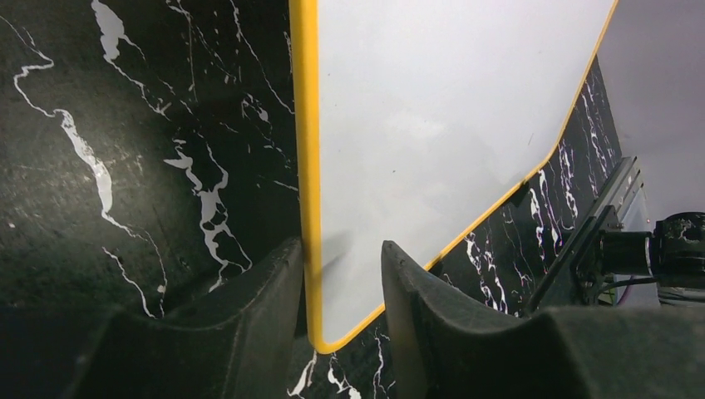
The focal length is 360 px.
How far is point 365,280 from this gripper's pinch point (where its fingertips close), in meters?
0.05

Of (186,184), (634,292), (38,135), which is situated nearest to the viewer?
(38,135)

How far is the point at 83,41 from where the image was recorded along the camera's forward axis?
0.535ft

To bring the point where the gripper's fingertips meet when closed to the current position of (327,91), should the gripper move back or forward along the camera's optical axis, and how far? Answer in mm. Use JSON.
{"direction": "back", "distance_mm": 34}

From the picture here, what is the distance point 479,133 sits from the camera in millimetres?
223

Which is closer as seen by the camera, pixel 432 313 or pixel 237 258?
pixel 432 313

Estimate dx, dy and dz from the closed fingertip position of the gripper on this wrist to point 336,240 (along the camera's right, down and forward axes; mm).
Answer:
(-2, -2, 4)

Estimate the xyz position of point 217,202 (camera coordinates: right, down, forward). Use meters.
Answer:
(-0.070, 0.000, 0.195)

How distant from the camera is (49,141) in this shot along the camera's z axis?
0.501ft

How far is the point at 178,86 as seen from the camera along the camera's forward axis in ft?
0.61

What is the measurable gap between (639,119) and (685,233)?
0.32m

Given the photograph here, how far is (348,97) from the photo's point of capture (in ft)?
0.41

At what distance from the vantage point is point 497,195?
31.0 centimetres

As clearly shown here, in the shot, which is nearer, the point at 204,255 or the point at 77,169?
the point at 77,169

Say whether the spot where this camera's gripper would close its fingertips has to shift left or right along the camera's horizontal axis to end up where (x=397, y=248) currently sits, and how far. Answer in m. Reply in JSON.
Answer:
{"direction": "right", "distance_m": 0.021}

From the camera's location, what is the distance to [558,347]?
0.03 metres

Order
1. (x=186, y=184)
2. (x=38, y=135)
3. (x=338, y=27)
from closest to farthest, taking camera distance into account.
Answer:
(x=338, y=27)
(x=38, y=135)
(x=186, y=184)

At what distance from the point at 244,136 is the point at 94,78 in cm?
7.5

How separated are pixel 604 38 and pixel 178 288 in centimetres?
78.0

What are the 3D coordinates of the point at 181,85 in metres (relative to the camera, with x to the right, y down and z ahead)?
(-0.087, -0.062, 0.189)

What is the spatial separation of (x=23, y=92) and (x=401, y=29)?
0.16 m

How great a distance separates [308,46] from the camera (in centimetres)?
10.2

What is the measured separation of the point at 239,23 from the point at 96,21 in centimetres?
7.3

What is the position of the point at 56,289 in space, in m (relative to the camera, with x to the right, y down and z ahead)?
(-0.122, 0.037, 0.150)

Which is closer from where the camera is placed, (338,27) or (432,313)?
(432,313)

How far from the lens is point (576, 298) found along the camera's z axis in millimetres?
477

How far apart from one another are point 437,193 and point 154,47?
0.567 feet
